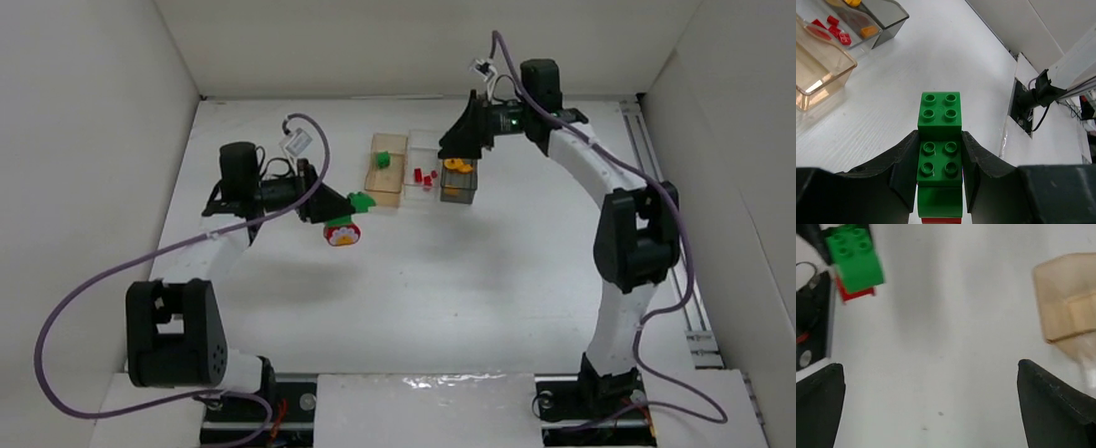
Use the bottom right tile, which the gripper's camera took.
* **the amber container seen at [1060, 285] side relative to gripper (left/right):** Right
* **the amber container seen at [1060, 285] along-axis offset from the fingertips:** 178 mm
